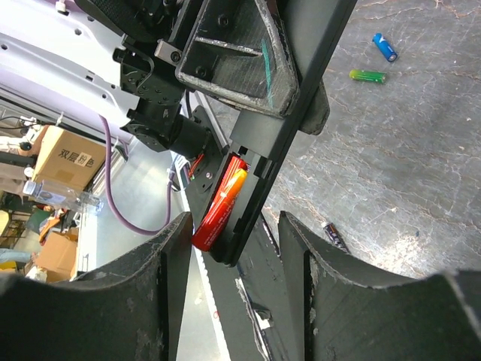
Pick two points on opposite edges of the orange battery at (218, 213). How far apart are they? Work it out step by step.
Real size ≈ 4.2 cm
Opposite edges: (200, 248), (242, 169)
Apparent size = sqrt((242 - 200)^2 + (248 - 169)^2) = 89 px
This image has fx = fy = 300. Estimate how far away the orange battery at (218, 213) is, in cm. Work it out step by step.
Distance = focal length * real size / apparent size = 300 * 4.2 / 89 = 14.2 cm
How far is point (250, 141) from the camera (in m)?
0.136
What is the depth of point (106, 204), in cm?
78.7
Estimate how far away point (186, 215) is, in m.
0.138
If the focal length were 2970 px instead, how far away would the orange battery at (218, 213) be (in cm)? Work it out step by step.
Distance = focal length * real size / apparent size = 2970 * 4.2 / 89 = 140.2 cm
